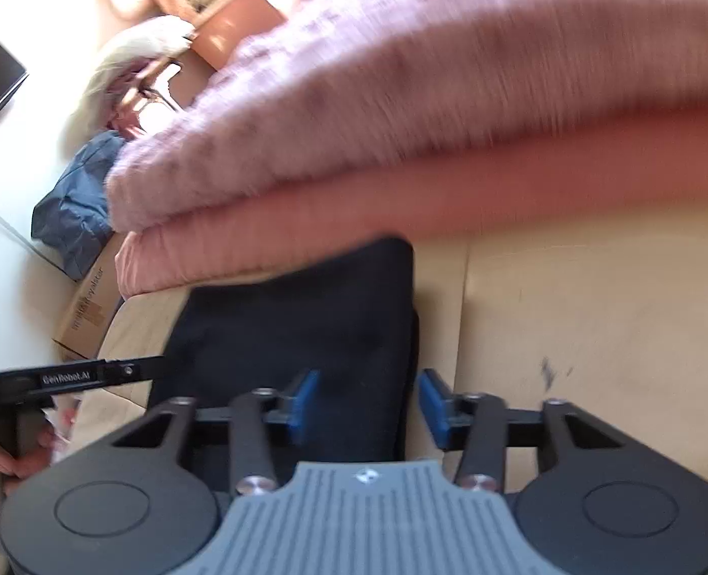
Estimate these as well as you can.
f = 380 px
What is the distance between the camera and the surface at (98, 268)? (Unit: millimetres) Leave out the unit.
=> 1107
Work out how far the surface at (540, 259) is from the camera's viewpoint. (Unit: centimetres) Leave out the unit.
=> 18.8
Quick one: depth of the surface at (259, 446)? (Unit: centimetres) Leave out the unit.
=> 7.0
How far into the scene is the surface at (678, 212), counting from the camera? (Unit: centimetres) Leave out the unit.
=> 14.6
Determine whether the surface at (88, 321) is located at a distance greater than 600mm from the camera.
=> yes
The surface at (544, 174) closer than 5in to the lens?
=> no
